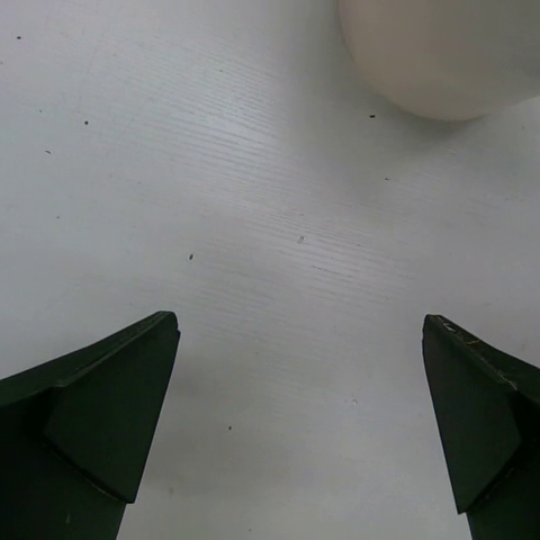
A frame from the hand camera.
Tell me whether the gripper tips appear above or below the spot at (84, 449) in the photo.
above
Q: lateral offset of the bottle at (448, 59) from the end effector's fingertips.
right: 0.072 m
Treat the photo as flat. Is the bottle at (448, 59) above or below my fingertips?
above
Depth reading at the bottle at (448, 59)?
around 0.221 m
